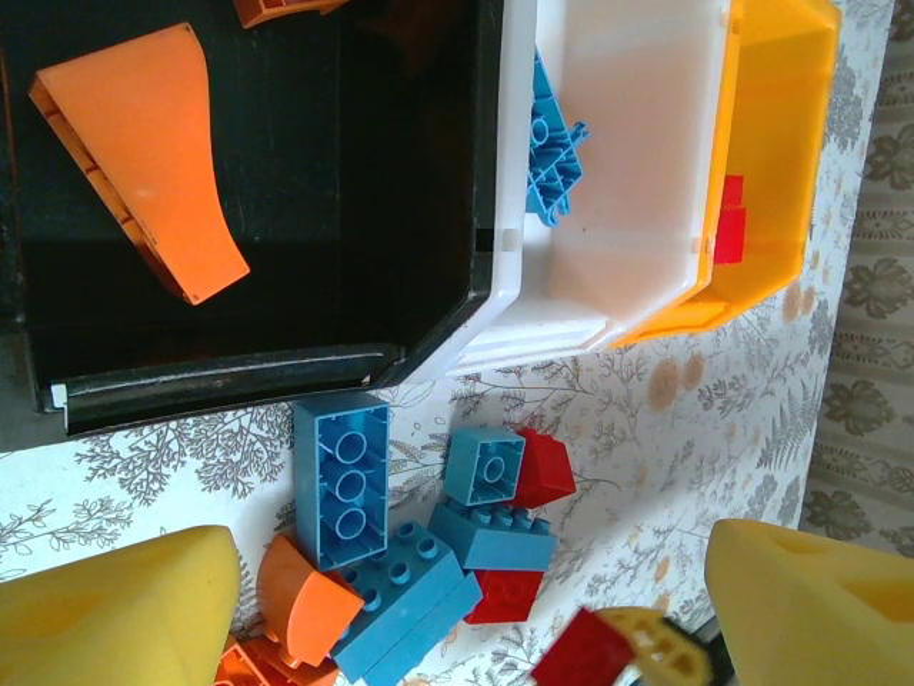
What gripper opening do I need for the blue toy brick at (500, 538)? approximately 0.029 metres
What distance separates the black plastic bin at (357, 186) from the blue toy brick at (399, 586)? approximately 0.163 metres
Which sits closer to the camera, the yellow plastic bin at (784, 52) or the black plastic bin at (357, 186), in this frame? the black plastic bin
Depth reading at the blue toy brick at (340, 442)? approximately 0.216 metres
